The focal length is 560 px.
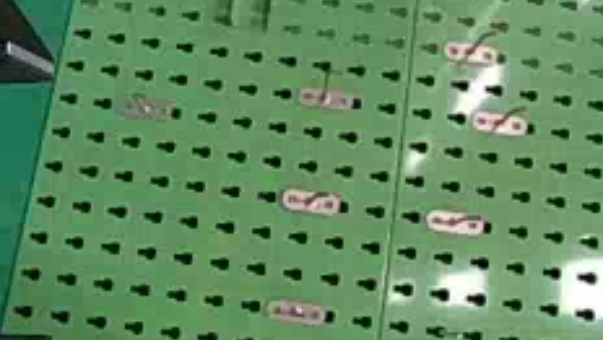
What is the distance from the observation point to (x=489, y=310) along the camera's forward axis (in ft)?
2.460

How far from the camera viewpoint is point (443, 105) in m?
0.812

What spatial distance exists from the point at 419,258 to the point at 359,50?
30.9cm

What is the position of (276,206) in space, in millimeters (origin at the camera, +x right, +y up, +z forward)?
(-34, -51, 769)

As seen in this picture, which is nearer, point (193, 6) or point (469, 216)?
point (469, 216)

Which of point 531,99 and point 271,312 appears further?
point 531,99

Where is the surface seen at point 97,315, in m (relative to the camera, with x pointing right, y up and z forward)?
(-0.271, -0.194, 0.727)

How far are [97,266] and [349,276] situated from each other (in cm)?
34.0

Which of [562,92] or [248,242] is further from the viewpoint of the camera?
[562,92]

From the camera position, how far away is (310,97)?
806mm

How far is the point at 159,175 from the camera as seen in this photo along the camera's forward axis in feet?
2.533

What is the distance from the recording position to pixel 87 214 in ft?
2.487

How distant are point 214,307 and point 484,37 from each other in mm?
544

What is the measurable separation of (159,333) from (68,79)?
382 millimetres

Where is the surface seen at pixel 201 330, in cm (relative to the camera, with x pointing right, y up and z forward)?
(-13.3, -21.4, 72.9)

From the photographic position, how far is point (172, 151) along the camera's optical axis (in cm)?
80.4

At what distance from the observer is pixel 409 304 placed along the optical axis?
29.43 inches

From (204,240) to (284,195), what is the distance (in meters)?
0.125

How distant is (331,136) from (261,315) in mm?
266

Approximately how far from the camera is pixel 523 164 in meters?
0.809

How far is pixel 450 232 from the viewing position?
0.771 m
